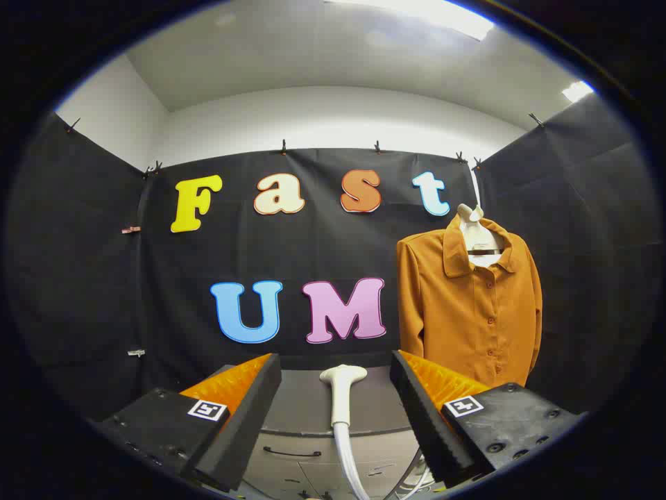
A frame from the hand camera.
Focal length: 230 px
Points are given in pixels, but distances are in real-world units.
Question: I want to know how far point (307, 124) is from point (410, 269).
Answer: 1.207 metres.

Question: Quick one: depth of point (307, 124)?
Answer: 1.177 metres.

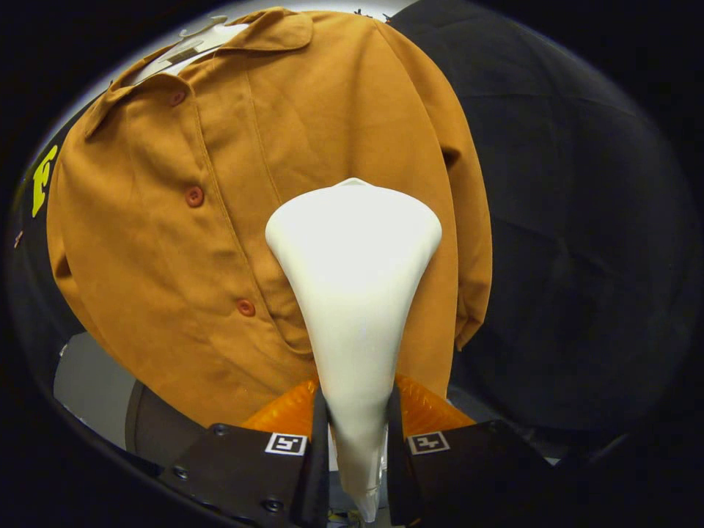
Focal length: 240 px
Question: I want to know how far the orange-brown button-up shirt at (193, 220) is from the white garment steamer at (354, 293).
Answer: 0.122 metres.

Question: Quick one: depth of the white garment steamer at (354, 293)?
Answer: 0.113 metres.

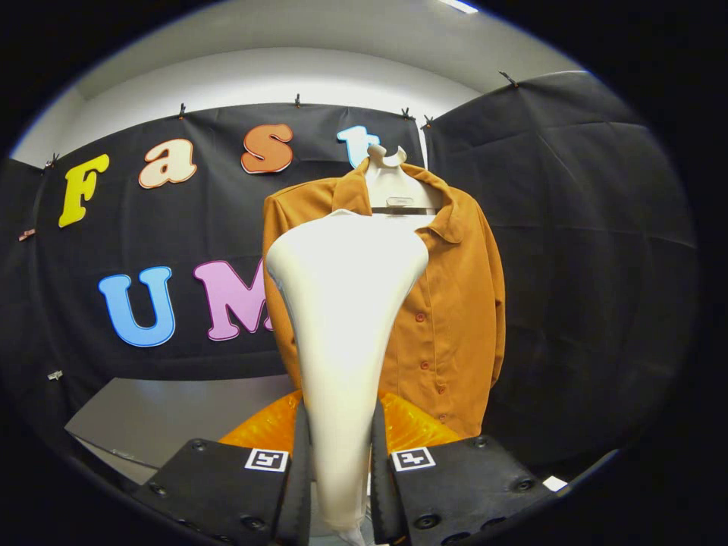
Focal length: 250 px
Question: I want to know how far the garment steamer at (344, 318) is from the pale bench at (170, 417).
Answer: 0.448 metres.

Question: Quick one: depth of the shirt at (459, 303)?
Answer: 0.400 metres.

